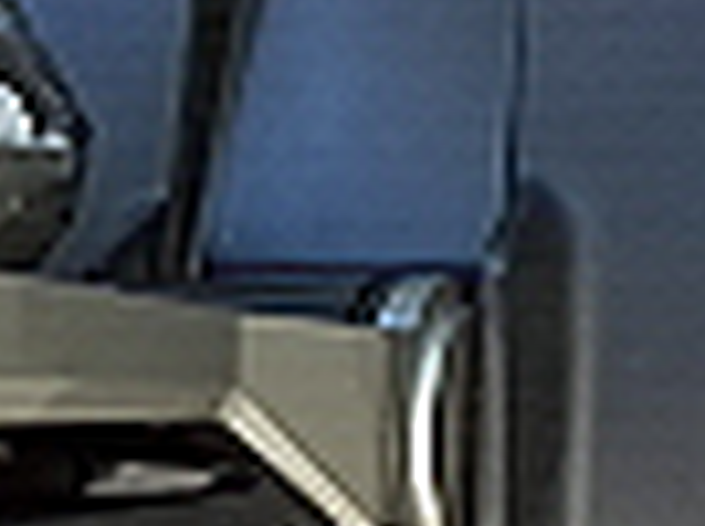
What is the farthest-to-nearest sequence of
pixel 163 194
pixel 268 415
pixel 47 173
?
pixel 163 194
pixel 47 173
pixel 268 415

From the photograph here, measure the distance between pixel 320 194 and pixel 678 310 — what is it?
19.9 centimetres

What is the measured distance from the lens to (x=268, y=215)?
19.85 inches

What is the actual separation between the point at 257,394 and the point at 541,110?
0.207 m

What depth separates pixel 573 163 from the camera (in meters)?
0.401

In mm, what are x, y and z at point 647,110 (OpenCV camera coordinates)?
(124, -64, 395)

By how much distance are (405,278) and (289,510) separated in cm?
11.8

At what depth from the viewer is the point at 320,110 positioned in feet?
1.671

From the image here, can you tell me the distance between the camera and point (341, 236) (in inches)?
18.95

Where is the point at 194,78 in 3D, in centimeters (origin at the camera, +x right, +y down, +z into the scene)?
(-8.3, -9.7, 52.1)

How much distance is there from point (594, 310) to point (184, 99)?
25.3 cm

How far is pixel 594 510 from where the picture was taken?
36.9cm

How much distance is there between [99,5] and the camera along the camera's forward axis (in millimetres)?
549

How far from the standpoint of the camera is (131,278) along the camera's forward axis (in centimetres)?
50.3

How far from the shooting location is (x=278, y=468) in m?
0.288

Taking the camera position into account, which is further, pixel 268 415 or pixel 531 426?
pixel 531 426

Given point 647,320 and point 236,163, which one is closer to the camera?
point 647,320

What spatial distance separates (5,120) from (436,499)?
7.75 inches

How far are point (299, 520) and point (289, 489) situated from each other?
16mm

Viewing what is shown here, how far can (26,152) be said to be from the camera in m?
0.335

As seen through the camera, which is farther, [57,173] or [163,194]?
[163,194]

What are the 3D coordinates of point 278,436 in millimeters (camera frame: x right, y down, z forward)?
(-21, 51, 278)

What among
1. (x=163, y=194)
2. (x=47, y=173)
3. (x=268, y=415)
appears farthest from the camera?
(x=163, y=194)
